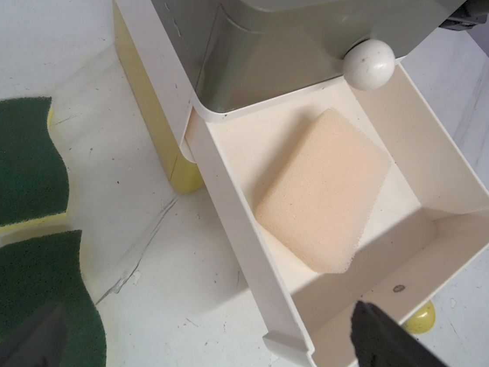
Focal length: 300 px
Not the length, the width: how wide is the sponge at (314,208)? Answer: 74 mm
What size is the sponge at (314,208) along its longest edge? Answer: 114 mm
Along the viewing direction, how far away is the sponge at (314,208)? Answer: 223 mm
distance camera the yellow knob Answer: 203 mm
